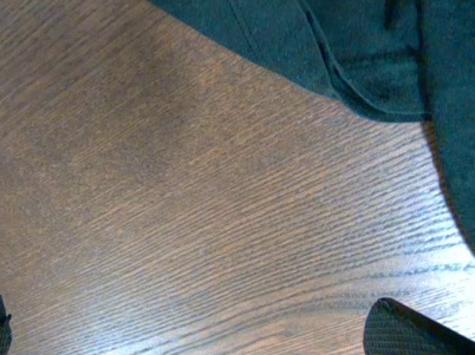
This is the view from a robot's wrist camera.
1. Compute the left/right, up/down and forward/back components of the move to the dark garment @ (474, 105), in the hand frame.
Head 11.4 cm to the right, 3.4 cm up and 7.8 cm forward.
